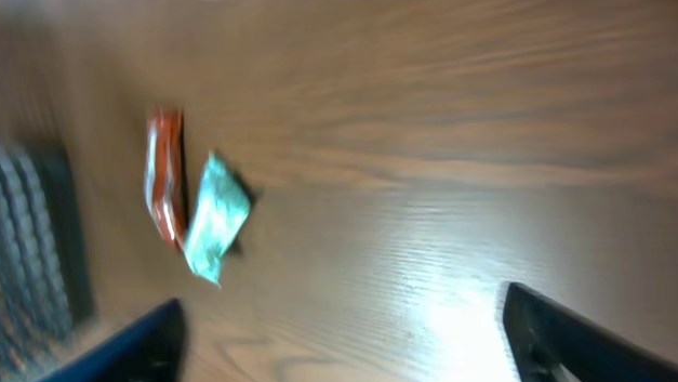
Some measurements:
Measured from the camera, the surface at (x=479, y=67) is 22.9cm away.
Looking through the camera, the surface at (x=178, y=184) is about 40.1cm away.
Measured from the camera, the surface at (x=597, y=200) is 21.1cm away.
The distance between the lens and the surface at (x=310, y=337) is 36.1cm.
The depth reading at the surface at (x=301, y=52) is 29.6cm.
